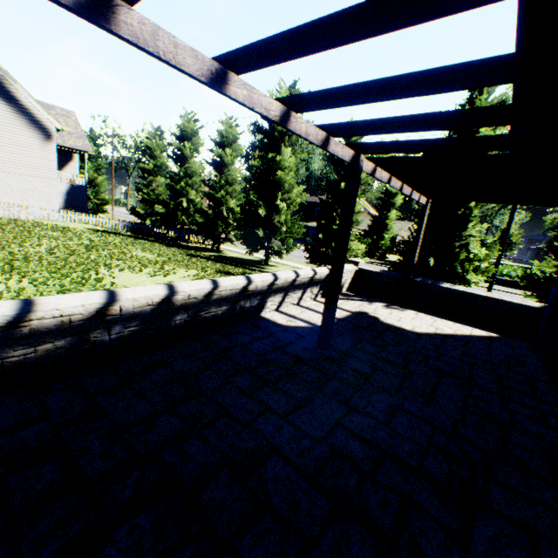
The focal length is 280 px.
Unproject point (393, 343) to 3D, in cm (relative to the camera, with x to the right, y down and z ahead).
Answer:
(215, 122, 523)

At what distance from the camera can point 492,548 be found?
1917 mm

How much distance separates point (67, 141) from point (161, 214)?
1263 centimetres

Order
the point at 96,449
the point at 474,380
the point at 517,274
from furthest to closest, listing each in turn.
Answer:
the point at 517,274
the point at 474,380
the point at 96,449

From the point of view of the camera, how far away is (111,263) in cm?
930

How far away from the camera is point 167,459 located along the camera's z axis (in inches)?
89.0

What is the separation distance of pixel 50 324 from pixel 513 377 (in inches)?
258

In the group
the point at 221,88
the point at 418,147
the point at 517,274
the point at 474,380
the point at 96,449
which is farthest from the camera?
the point at 517,274

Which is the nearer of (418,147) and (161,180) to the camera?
(418,147)

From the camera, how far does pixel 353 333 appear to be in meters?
5.48

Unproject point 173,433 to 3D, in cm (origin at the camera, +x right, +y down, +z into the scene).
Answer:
(-96, 140, 252)

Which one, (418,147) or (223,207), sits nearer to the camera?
(418,147)

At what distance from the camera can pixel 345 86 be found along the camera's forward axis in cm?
241

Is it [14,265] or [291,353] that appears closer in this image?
[291,353]

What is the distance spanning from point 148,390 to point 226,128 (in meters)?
21.6

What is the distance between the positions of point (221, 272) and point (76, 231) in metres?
10.0

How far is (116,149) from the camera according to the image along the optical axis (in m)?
68.3

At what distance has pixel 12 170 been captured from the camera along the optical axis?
56.9 ft

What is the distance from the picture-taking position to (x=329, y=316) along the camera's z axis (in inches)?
176

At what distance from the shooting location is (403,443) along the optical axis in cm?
278

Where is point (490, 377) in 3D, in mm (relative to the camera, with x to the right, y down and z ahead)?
(3333, 1560, 4398)

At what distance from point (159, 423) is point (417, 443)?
253cm

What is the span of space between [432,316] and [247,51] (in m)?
7.45
